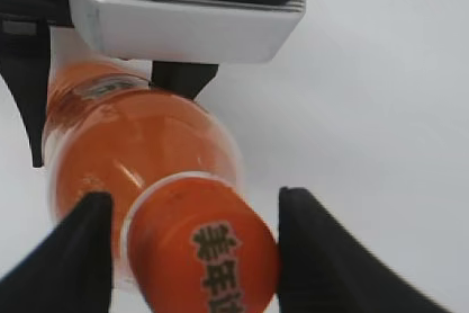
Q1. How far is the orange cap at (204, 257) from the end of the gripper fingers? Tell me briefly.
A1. Around 1.4cm, I'd say.

